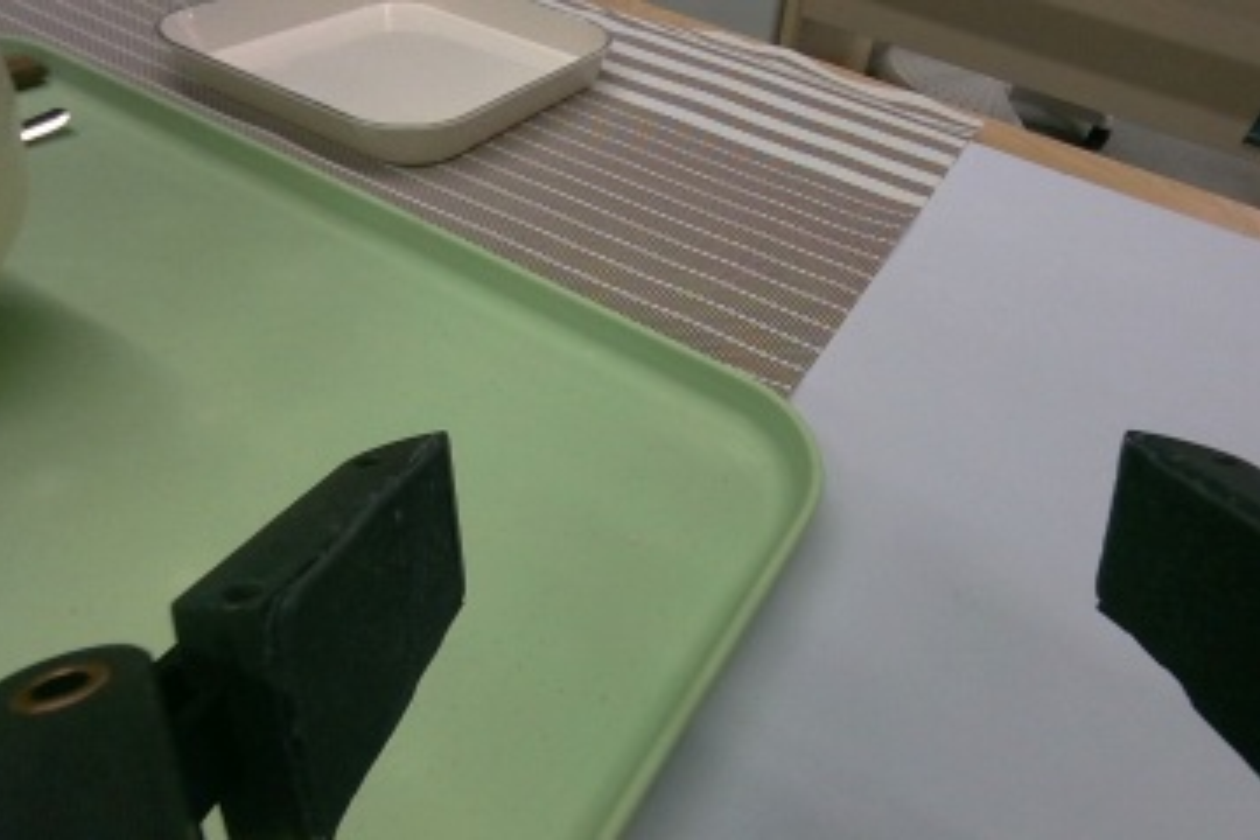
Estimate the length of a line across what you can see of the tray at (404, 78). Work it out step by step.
True span ≈ 15.8 cm
Edges: (204, 82), (589, 82)
Apparent span = 589 - 204 = 385 px
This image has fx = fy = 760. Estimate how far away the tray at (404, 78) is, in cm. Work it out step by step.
Distance from the camera = focal length × true span / apparent span = 760 × 15.8 / 385 = 31.2 cm
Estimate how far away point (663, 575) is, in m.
0.178
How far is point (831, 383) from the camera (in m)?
0.237
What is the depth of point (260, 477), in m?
0.181
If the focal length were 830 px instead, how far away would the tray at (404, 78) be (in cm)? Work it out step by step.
Distance from the camera = focal length × true span / apparent span = 830 × 15.8 / 385 = 34.1 cm
